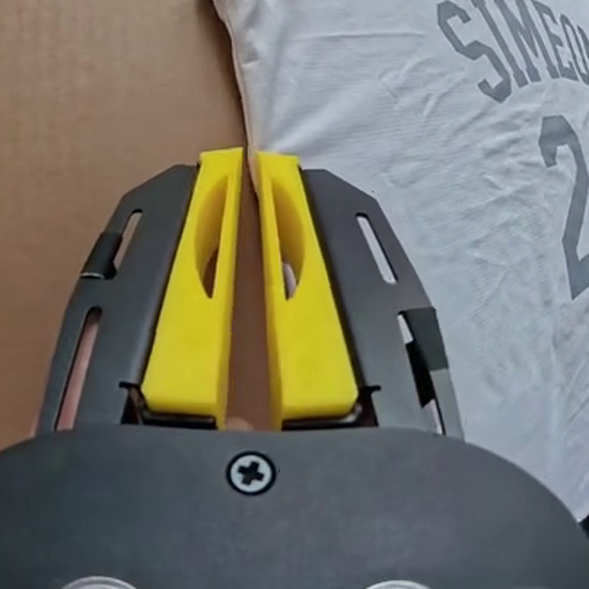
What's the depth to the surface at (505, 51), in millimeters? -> ~328 millimeters
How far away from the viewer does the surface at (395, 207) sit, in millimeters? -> ~268 millimeters
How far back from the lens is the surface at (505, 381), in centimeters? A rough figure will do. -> ~32 centimeters
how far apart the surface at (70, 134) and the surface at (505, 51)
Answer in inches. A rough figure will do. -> ~15 inches
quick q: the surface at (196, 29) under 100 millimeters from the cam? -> No
